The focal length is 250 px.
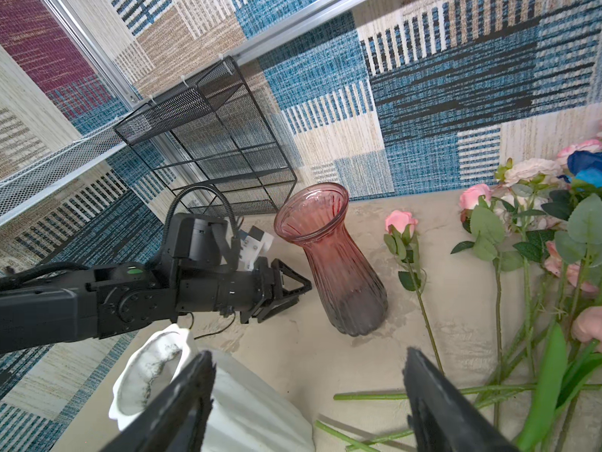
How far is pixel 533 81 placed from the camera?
398 mm

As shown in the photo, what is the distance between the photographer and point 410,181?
591 mm

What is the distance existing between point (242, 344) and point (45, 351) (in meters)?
0.462

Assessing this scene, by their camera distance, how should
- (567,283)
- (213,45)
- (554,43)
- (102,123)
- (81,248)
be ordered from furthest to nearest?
(102,123) > (81,248) > (213,45) > (554,43) > (567,283)

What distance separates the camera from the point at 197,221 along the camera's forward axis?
0.315 m

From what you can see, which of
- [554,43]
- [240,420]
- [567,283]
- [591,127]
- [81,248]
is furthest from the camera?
[81,248]

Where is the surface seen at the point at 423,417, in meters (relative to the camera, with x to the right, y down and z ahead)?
(0.040, 0.058, 0.082)

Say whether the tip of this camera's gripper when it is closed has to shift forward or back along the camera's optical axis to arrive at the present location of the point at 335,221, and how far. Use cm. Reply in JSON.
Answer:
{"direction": "forward", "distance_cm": 18.5}

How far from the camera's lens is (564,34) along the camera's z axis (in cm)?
35.2

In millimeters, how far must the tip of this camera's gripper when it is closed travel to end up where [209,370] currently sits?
35

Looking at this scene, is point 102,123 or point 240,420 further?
point 102,123

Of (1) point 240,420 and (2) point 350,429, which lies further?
(2) point 350,429

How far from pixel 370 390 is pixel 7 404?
722mm

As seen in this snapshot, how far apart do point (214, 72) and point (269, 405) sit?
0.570 m

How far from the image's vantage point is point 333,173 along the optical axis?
662 millimetres

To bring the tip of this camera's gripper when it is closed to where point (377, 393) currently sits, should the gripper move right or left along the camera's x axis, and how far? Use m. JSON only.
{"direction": "right", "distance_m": 0.101}

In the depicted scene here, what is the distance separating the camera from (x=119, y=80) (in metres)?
0.692

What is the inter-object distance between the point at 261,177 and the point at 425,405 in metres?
0.697

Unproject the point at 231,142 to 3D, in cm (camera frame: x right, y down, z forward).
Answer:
(-18.8, -21.2, 69.7)

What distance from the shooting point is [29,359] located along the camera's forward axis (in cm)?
56.1

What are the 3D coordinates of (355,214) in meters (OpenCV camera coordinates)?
(0.134, -0.027, 0.616)

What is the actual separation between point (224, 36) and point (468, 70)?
1.558 feet

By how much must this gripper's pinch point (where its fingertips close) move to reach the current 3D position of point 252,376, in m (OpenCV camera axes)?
(-0.052, 0.095, 0.170)

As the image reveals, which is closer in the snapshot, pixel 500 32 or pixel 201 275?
pixel 201 275

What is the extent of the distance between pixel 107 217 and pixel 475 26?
883 mm

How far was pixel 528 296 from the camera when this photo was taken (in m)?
0.323

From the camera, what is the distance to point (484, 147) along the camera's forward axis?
1.593 ft
